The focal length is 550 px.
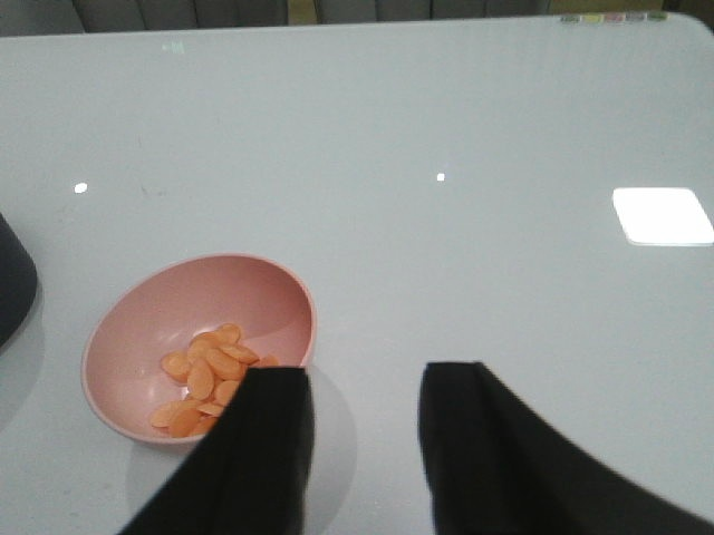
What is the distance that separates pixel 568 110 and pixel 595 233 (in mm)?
192

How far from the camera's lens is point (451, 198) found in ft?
1.602

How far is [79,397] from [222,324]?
4.04 inches

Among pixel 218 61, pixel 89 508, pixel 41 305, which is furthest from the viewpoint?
pixel 218 61

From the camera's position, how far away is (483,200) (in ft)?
1.588

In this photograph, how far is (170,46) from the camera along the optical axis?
775 millimetres

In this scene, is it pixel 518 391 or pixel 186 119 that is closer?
pixel 518 391

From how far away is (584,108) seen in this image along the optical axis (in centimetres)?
57.8

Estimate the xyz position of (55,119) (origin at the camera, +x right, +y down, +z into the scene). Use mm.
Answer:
(-348, -157, 646)

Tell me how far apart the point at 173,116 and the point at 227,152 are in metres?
0.110

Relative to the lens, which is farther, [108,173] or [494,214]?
[108,173]

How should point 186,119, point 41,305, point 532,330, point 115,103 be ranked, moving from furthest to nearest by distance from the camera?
point 115,103
point 186,119
point 41,305
point 532,330

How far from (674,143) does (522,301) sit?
260 millimetres

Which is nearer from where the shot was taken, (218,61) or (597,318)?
(597,318)

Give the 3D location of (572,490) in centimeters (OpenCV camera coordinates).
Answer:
(2.8, 3.0, 7.0)

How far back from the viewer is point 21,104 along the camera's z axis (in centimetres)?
68.0

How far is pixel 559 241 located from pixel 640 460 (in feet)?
0.596

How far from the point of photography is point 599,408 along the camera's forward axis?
13.19 inches

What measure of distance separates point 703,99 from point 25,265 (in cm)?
65.3

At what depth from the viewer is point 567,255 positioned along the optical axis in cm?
42.9

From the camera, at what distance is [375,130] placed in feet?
1.900

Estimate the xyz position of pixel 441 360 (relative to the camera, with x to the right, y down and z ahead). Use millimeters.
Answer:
(58, 70, 365)

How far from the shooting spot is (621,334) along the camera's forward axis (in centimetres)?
37.2
